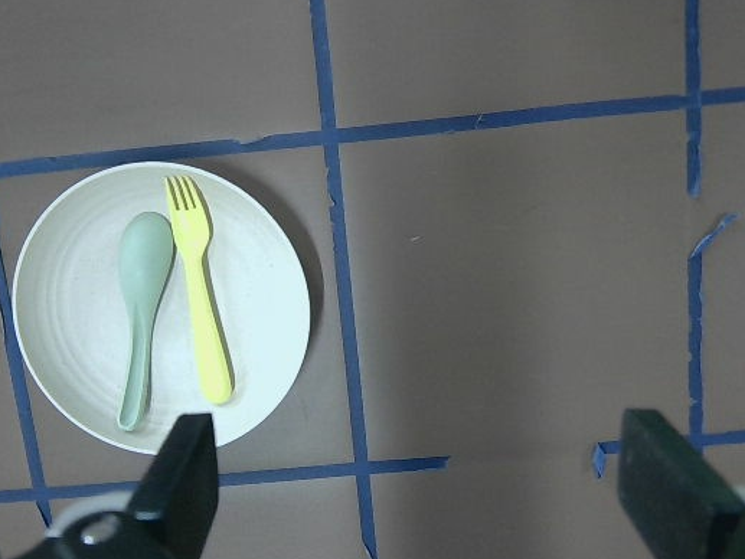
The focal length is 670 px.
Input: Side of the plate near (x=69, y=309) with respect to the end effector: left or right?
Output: That's left.
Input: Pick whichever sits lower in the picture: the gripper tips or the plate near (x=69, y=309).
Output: In the picture, the gripper tips appear lower than the plate near (x=69, y=309).
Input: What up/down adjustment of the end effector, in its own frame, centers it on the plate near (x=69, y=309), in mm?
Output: It's 53 millimeters down.
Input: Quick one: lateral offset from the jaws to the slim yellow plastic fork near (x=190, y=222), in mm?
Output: It's 136 millimeters to the left.
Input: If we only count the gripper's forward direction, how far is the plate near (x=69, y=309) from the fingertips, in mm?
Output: 296 millimeters or so.
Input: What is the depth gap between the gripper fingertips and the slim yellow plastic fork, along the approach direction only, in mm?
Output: About 294 millimeters.
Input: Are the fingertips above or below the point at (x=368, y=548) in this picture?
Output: In the picture, the fingertips are above the point at (x=368, y=548).
